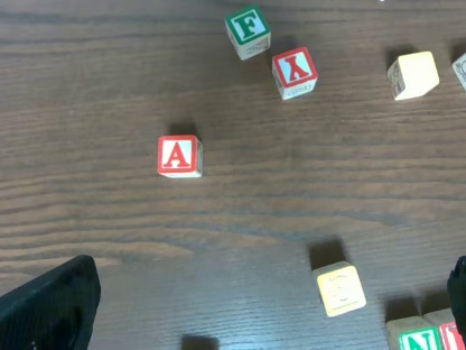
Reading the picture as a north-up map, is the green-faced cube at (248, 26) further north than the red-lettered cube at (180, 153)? Yes
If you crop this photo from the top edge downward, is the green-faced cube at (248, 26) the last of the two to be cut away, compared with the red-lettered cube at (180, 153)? No
